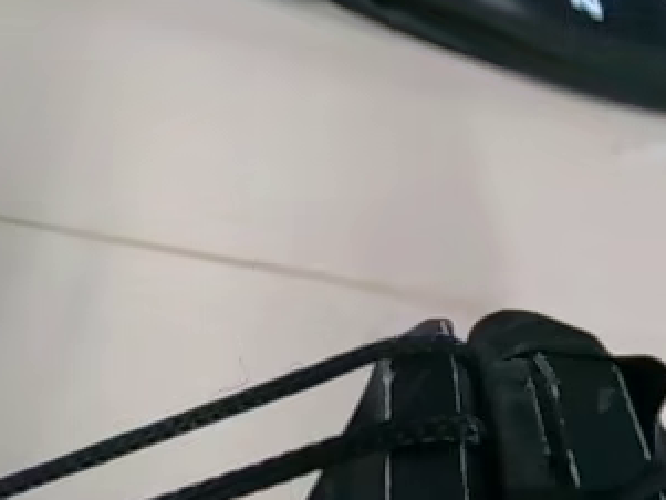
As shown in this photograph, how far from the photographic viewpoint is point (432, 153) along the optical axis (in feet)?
1.25

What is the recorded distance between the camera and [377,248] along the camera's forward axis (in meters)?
0.33

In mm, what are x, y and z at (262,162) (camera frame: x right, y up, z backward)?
(-28, 35, -351)

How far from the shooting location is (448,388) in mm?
75

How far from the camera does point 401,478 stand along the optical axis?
0.216 feet

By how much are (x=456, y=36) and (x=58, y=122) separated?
188mm

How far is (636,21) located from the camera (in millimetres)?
429

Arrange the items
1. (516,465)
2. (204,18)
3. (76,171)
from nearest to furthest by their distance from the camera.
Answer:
(516,465) < (76,171) < (204,18)

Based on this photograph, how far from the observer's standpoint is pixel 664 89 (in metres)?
0.42

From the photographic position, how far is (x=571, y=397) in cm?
7.4

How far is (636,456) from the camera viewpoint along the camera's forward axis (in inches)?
2.63

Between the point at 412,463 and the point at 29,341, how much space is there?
0.22m

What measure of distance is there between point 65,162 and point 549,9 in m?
0.23

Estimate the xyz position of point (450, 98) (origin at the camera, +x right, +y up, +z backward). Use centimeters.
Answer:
(5.5, 7.1, -41.1)

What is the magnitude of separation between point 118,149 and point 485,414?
11.09 inches

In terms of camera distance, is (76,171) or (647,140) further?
(647,140)

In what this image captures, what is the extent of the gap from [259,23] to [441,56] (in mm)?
89

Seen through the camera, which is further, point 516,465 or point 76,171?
point 76,171

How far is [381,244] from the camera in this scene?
33.6cm

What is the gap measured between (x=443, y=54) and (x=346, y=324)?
0.18 m

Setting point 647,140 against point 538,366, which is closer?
point 538,366

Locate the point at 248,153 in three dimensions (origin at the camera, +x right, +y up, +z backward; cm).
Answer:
(-3.3, 3.8, -35.2)

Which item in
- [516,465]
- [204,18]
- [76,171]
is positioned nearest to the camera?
[516,465]
